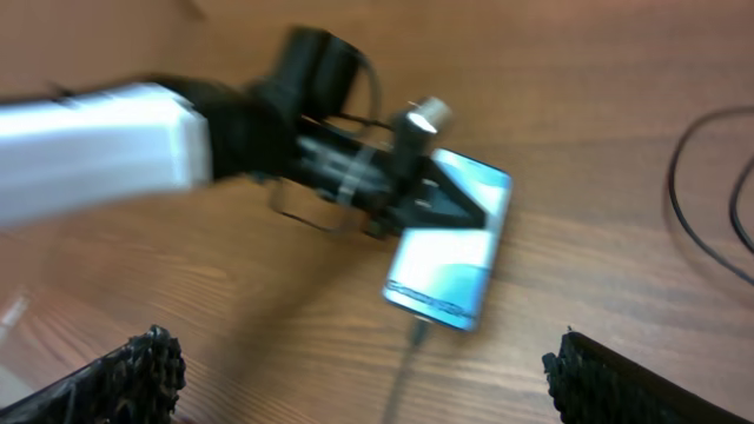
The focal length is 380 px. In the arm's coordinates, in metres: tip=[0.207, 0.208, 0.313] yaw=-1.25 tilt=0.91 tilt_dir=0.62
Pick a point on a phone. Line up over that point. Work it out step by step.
Phone: pixel (441, 270)
Going straight down, the gripper lands at: (493, 375)
Error right in the image: about -0.024 m
Error up in the image: about 0.080 m
Image right, in the arm's axes = (cos(yaw), sin(yaw)) = (cos(-1.25), sin(-1.25)) = (0.315, -0.949)
Image up, in the arm's axes = (-sin(yaw), cos(yaw)) = (0.949, 0.315)
Move = error right * image right + error up * image up = -0.024 * (0.315, -0.949) + 0.080 * (0.949, 0.315) = (0.068, 0.048) m
Goal = tip + move = (0.207, 0.208) + (0.068, 0.048) = (0.275, 0.256) m
Distance to move = sqrt(0.068^2 + 0.048^2) = 0.083 m
Already lined up (within 0.02 m)? 0.083 >= 0.02, so no
